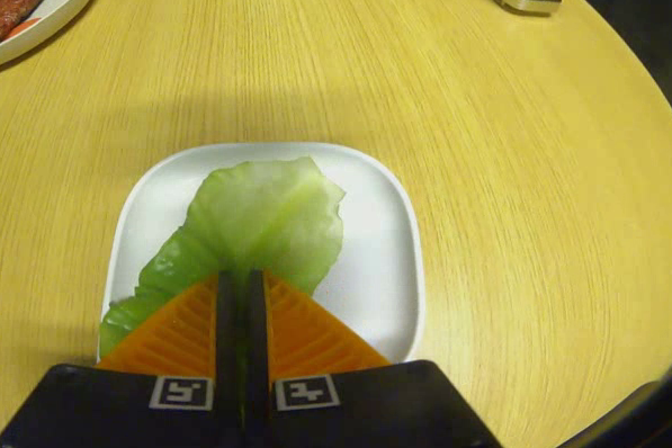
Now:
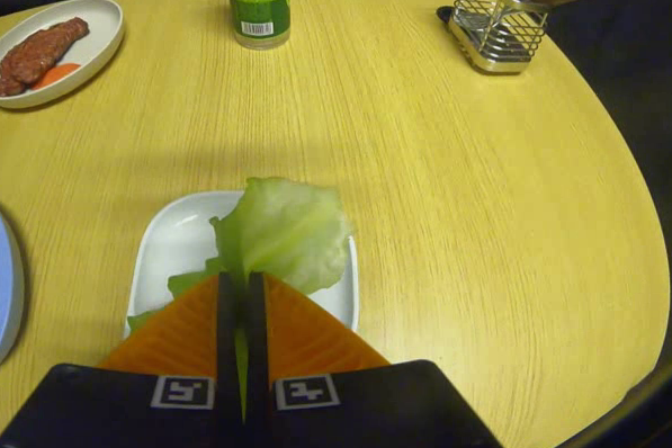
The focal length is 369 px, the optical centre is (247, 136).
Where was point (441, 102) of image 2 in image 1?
[476, 40]
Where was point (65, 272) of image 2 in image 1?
[23, 262]
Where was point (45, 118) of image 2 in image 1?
[7, 79]
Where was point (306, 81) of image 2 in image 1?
[316, 17]
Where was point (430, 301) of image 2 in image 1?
[503, 278]
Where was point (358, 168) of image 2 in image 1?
[394, 111]
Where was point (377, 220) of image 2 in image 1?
[428, 175]
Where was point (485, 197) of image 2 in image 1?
[545, 146]
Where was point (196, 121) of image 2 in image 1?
[184, 65]
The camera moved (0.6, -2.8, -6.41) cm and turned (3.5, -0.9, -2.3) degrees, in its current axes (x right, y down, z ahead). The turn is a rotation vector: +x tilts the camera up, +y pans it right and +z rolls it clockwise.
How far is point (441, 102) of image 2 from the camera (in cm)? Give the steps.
Match in image 1: (476, 40)
Lens distortion: too large to triangulate
Depth ≈ 30.4 cm
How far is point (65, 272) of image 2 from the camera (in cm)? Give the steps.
Match in image 1: (23, 262)
Lens distortion: too large to triangulate
Depth ≈ 22.9 cm
